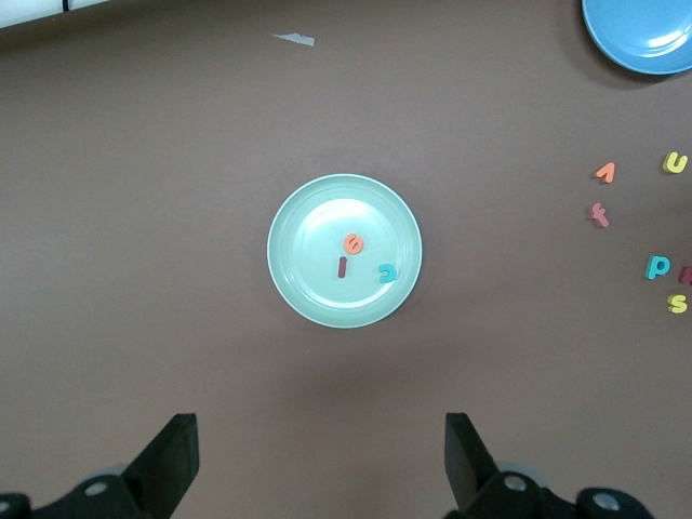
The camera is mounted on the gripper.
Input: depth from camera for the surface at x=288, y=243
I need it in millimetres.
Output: The scene depth at the surface at x=288, y=243 is 548 mm.
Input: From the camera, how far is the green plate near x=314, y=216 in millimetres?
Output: Measured from the camera, the green plate near x=314, y=216 is 549 mm away.
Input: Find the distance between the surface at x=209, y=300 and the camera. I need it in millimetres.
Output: From the viewpoint of this photo, the surface at x=209, y=300 is 563 mm away.
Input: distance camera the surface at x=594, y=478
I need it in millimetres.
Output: Relative to the camera, the surface at x=594, y=478 sits at a depth of 577 mm.
